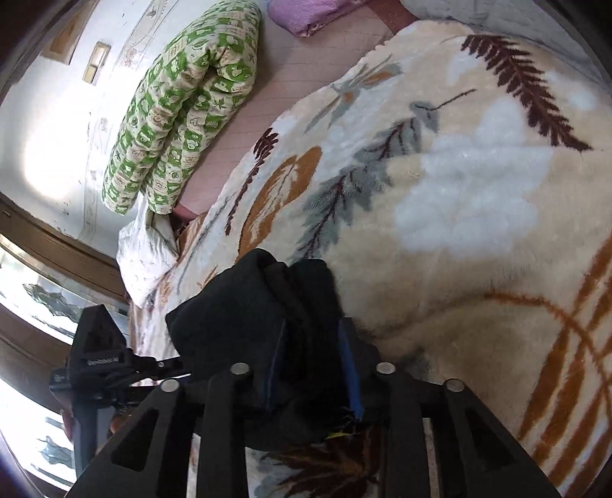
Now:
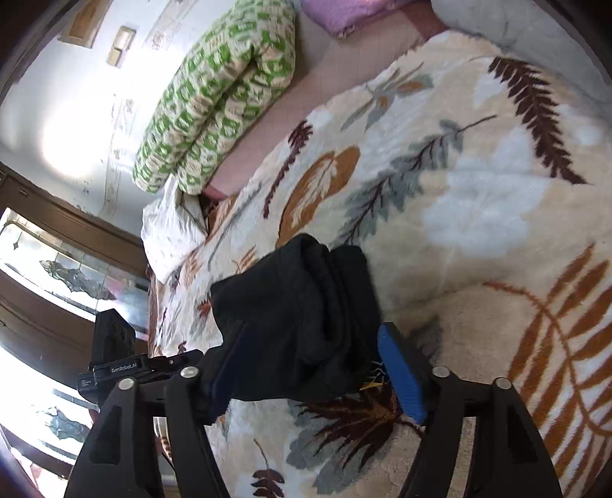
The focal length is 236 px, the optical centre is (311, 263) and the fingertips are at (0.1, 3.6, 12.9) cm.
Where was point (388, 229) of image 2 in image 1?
[352, 235]
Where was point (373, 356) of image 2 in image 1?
[341, 400]
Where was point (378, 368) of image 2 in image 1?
[347, 416]
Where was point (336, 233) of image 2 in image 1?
[295, 246]
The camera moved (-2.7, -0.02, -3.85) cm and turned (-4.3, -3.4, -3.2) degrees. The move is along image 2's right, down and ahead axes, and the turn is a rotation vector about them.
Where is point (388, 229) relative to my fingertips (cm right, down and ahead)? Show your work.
Same point in image 1: (352, 235)
Lens distortion: too large to triangulate
Estimated depth ~ 19.0 cm
Right of the camera ~ 6.4 cm
Down from the camera ~ -2.9 cm
From the fingertips = (right, down, depth) - fingertips = (6.4, -2.9, 19.0) - (0.1, 3.6, 12.9) = (6.3, -6.5, 6.1) cm
Between the fingers? no
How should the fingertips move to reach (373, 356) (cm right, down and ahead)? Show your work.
Same point in image 1: (341, 400)
Lens distortion: too large to triangulate
Estimated depth ~ 14.5 cm
Right of the camera ~ 4.1 cm
Down from the camera ~ 6.2 cm
From the fingertips = (right, down, depth) - fingertips = (4.1, 6.2, 14.5) - (0.1, 3.6, 12.9) = (4.0, 2.6, 1.6) cm
Between the fingers? no
